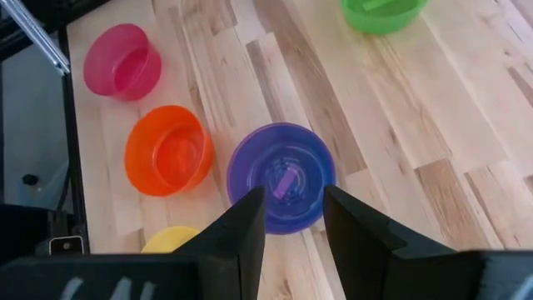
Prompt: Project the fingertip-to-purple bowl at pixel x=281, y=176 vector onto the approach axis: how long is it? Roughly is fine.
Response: Roughly 20 centimeters.

